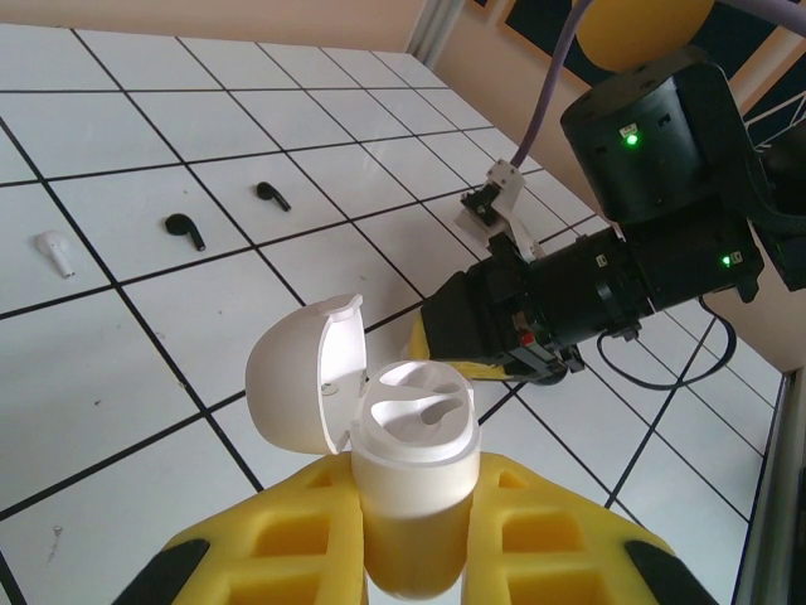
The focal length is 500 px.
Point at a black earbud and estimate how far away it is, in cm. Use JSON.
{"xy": [178, 223], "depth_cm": 34.2}
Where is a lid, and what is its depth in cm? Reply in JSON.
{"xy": [306, 366], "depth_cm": 8.6}
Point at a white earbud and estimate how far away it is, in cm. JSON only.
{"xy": [52, 242], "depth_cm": 29.2}
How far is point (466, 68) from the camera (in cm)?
80.6
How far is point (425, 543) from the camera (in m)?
0.078
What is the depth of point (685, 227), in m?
0.253
